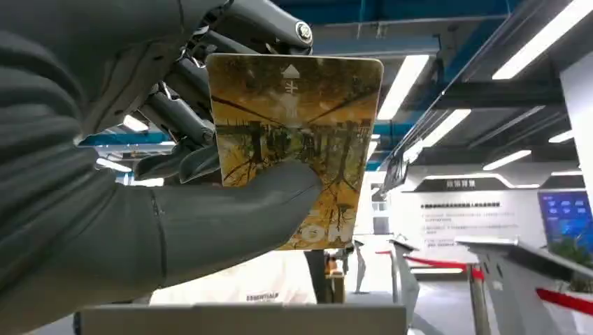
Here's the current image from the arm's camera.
60 cm: is the point at (394, 317) farther than that from the camera? True or false? -> False
